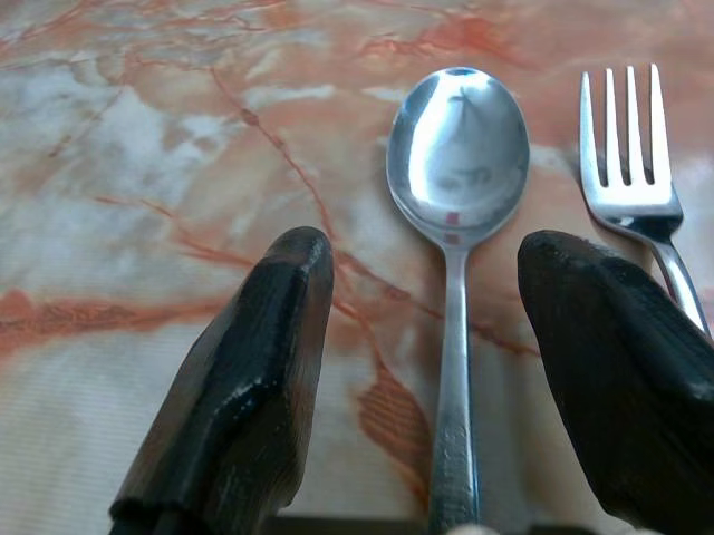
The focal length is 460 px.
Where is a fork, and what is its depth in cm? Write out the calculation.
Pixel: (640, 208)
Endpoints: (591, 214), (677, 197)
Span in the image = sqrt((677 - 591)**2 + (214 - 197)**2) = 88 px
Actual span ~ 2.2 cm
Distance = focal length * actual span / span in the image = 460 * 2.2 / 88 = 11.5 cm
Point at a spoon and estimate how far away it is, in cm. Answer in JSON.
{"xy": [457, 153], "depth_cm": 12.6}
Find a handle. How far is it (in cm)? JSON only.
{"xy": [454, 479], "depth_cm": 8.7}
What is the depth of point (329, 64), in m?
0.18
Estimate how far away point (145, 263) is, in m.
0.13
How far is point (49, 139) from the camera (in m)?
0.17
